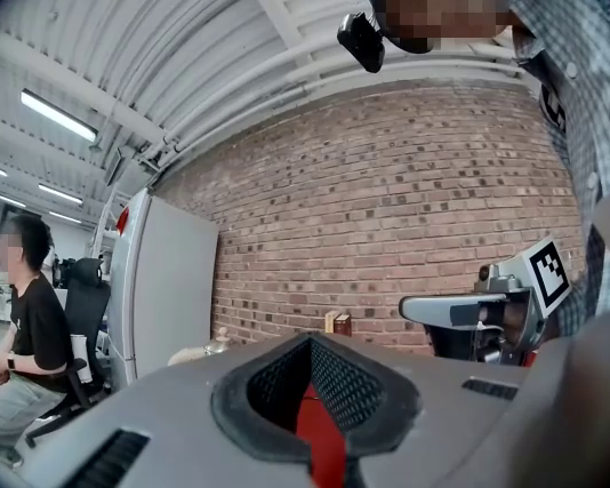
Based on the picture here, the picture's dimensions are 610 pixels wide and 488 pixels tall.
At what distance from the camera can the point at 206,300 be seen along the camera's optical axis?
97.6cm

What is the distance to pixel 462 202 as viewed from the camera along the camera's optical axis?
640 mm

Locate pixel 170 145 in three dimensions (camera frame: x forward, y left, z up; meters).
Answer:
(1.496, 1.486, 1.108)

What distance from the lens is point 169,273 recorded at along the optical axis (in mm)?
780

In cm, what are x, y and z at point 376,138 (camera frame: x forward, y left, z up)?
(89.2, -41.8, 62.2)

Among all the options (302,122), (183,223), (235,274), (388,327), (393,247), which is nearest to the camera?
(388,327)

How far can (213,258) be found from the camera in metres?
1.064

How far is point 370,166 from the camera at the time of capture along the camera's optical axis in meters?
0.869

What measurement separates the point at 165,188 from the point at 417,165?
2.861 m

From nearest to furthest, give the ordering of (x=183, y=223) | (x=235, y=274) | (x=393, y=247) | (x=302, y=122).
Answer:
(x=393, y=247) < (x=183, y=223) < (x=235, y=274) < (x=302, y=122)

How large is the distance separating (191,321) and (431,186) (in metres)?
1.488

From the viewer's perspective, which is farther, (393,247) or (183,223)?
(183,223)

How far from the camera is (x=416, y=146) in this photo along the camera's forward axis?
0.786 meters

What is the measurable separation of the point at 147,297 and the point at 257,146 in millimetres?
1299

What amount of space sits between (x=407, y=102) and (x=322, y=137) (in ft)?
2.077

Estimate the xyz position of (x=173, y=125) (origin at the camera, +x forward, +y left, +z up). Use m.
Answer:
(1.569, 1.599, 1.466)

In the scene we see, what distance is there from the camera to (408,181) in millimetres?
769

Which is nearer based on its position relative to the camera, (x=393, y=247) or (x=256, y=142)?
(x=393, y=247)

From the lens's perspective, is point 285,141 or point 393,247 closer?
point 393,247

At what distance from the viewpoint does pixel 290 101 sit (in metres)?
1.260

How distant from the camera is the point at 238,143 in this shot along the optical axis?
4.721 ft

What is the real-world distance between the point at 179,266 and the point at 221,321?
458mm

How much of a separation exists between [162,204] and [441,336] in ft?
3.772
